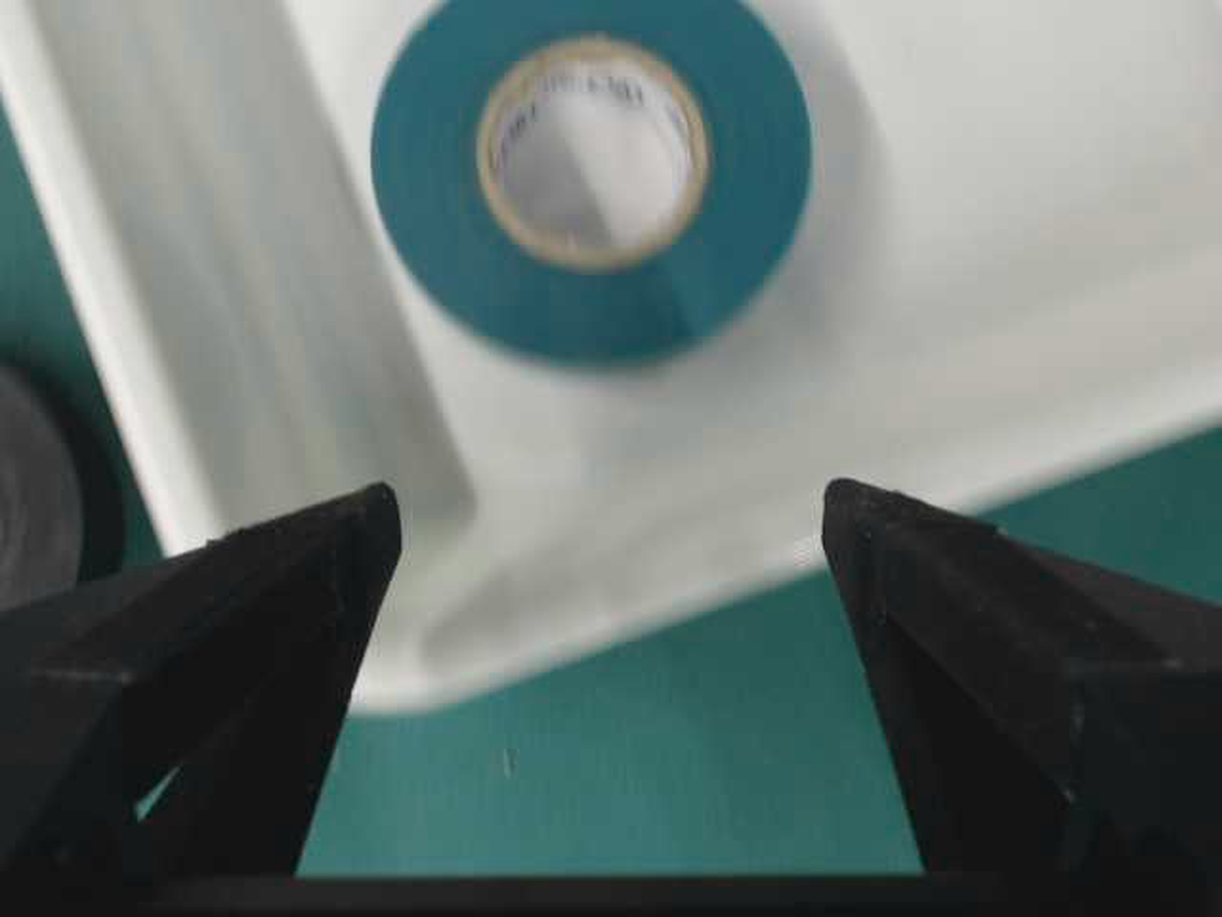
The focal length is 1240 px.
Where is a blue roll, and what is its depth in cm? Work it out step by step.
Position in the image: (642, 310)
Opposite edges: (375, 182), (810, 182)
Apparent size = 810 - 375 = 435 px
Real size ~ 7.1 cm
Distance = focal length * real size / apparent size = 1240 * 7.1 / 435 = 20.2 cm
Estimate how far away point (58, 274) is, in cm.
22.0
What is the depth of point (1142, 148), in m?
0.224
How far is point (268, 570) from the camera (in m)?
0.116
